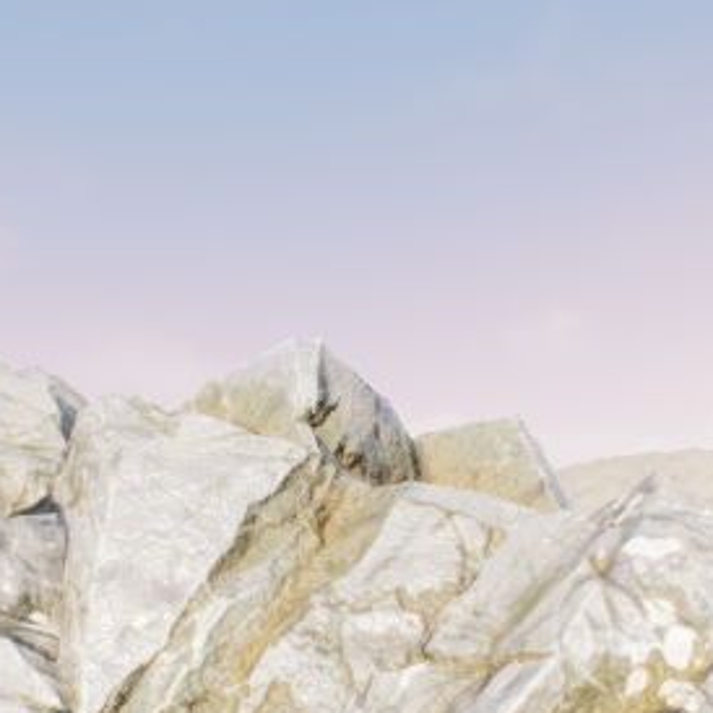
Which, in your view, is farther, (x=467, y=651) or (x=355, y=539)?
(x=355, y=539)

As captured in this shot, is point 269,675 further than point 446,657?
Yes

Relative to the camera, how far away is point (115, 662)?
13.8m

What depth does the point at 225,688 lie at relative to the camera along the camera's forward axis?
46.1ft

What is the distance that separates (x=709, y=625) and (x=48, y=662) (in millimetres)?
10957

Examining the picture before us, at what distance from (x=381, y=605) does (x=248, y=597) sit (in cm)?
252

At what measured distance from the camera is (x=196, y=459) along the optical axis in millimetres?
17754

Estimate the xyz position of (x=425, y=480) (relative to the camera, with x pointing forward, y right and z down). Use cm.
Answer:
(2265, 184, 355)

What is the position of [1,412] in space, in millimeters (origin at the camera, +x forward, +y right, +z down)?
(23217, -10174, 1738)

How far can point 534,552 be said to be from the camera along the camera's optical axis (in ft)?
42.8

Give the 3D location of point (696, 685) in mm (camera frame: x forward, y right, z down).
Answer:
(9455, 3936, 3887)

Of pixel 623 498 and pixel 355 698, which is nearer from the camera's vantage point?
pixel 355 698

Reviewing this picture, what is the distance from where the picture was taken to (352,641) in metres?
14.5

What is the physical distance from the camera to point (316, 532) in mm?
17392

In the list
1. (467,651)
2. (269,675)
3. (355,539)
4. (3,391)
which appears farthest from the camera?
(3,391)

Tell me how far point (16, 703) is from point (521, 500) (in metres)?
13.4

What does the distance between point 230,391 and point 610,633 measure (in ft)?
42.3

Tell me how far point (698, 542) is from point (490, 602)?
3.16 meters

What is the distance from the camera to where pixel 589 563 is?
11.6m

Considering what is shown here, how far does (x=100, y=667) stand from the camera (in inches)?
538

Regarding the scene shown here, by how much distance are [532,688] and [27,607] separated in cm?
1053

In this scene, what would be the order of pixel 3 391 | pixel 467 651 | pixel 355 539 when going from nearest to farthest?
1. pixel 467 651
2. pixel 355 539
3. pixel 3 391

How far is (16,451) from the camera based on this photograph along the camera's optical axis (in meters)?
20.9
